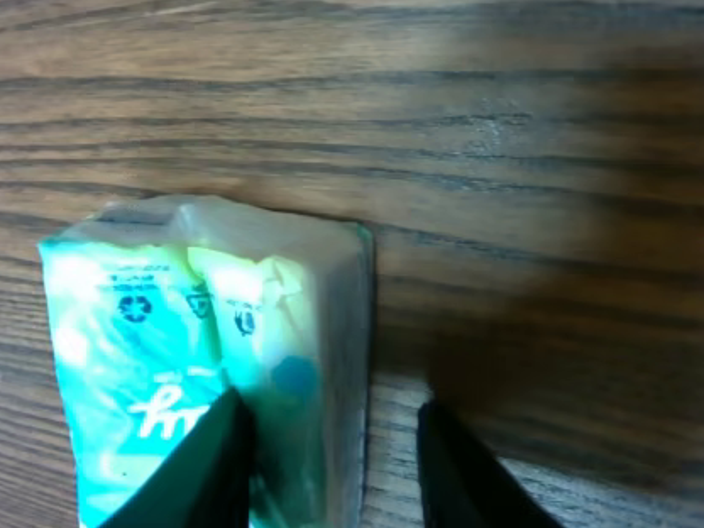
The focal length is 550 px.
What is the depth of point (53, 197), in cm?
12.0
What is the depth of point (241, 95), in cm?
9.7
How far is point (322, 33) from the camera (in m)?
0.089
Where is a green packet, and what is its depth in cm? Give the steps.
Pixel: (209, 291)
Edge pixels: (56, 363), (366, 363)
Size in the image = 366 - 56 = 310 px
Real size ≈ 5.4 cm
Depth = focal length × real size / size in the image = 550 × 5.4 / 310 = 9.6 cm
